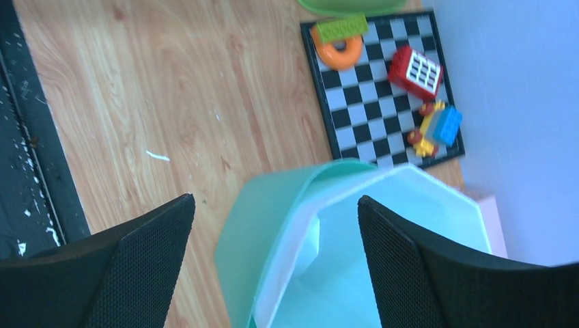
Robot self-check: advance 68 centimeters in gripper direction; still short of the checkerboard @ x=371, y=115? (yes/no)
no
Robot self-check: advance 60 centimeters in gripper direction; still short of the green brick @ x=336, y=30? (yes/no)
no
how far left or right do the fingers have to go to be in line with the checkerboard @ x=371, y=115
right by 161 millimeters
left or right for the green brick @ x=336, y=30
right
